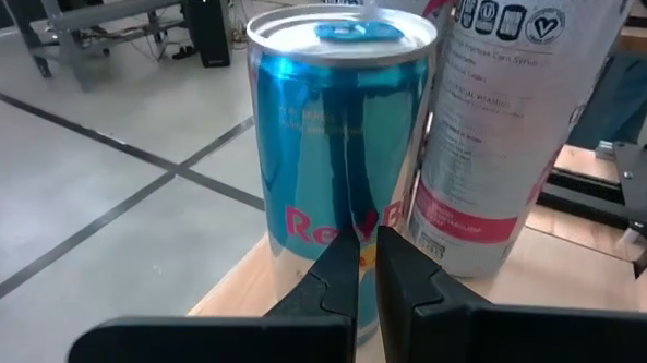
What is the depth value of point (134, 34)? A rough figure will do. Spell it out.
two hundred ninety-six centimetres
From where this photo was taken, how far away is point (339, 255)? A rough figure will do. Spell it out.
eight centimetres
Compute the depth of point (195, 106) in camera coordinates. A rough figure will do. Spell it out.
two hundred fifty-two centimetres
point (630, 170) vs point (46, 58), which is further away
point (46, 58)
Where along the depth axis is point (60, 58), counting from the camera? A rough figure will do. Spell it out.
two hundred seventy-two centimetres
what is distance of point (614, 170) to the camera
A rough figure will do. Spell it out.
fifty centimetres
